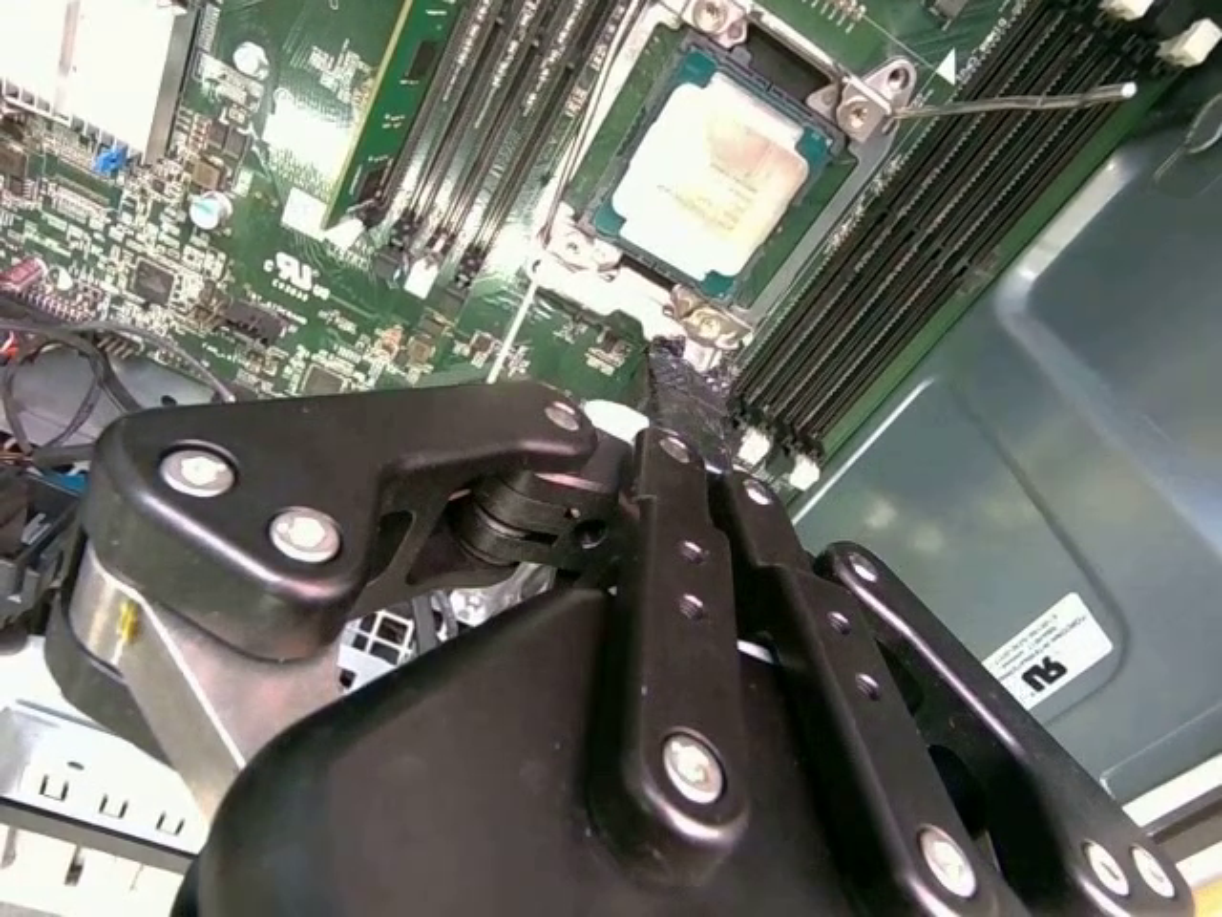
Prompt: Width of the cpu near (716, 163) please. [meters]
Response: Approximately 0.054 meters.

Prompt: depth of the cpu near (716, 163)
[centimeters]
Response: Approximately 20.2 centimeters.

